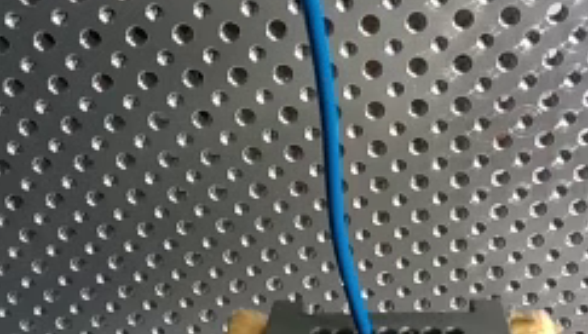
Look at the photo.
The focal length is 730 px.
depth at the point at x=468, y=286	384 millimeters.
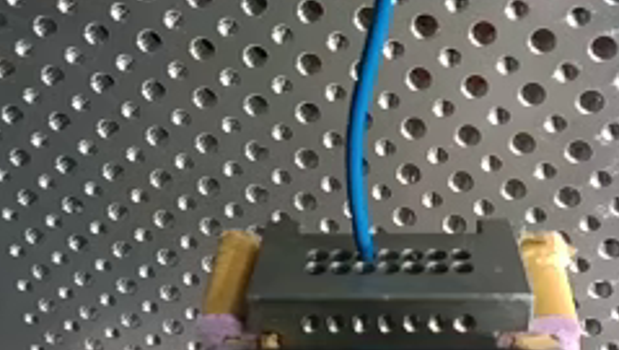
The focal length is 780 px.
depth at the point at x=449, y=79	268 millimeters.
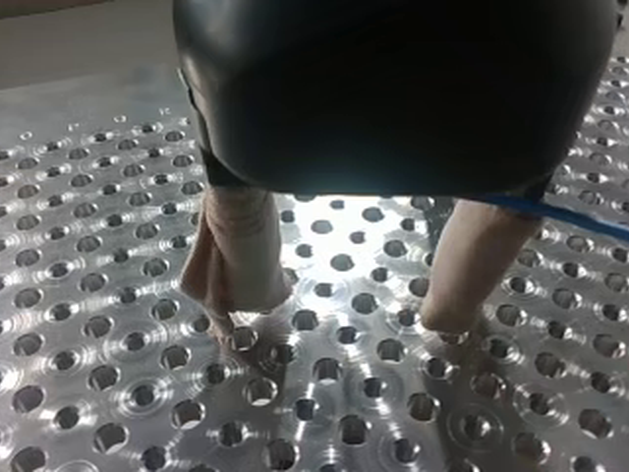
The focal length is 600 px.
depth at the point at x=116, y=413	160 millimeters.
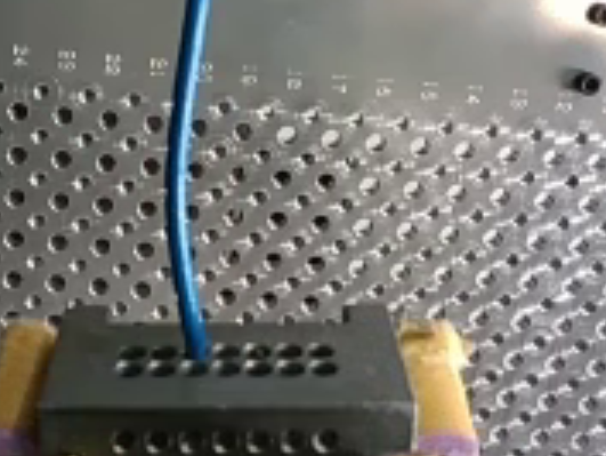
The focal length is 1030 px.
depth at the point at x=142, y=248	470 millimeters.
